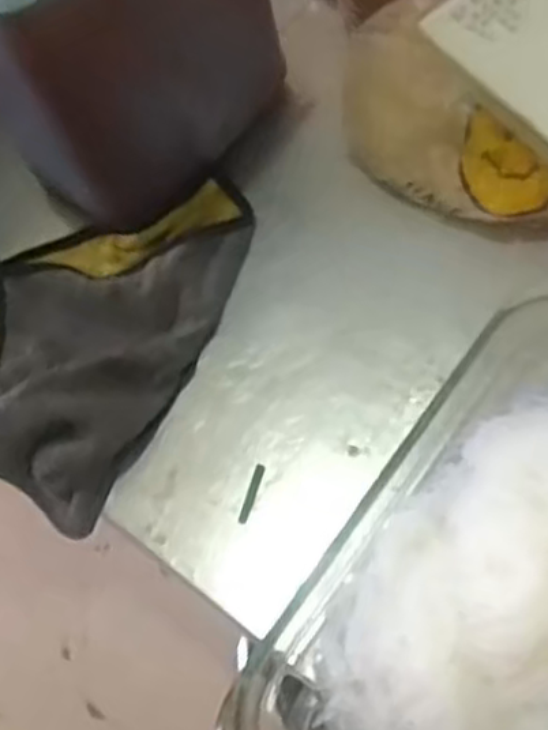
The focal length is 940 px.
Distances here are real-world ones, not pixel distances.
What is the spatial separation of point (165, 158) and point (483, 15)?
23.7cm

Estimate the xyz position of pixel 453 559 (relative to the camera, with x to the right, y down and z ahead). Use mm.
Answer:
(102, 111, 525)

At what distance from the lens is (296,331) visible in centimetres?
66.2

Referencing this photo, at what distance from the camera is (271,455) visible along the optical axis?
62.5 centimetres

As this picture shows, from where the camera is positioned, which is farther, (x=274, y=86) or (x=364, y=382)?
(x=274, y=86)

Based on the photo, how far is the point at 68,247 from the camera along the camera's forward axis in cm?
71.4

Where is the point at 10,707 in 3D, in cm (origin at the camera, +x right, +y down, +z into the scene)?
(-37.0, 48.8, 138.5)

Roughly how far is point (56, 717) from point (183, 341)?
0.917 meters

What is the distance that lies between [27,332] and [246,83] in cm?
23.2

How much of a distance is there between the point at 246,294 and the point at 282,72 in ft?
0.588

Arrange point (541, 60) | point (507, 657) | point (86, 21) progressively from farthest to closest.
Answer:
point (541, 60)
point (86, 21)
point (507, 657)

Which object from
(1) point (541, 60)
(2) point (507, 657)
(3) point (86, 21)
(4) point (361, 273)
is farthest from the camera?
(4) point (361, 273)

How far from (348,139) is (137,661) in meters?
0.945

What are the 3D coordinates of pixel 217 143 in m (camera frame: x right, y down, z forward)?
(-0.039, -0.160, 0.690)

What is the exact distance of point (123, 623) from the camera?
1.394m

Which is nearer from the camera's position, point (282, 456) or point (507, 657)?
point (507, 657)

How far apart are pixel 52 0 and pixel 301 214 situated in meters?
0.236

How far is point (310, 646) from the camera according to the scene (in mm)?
565

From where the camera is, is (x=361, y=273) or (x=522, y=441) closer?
(x=522, y=441)

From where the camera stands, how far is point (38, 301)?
679 mm

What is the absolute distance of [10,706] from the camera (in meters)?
1.385

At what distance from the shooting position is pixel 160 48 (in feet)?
1.973

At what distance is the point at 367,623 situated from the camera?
0.545 m
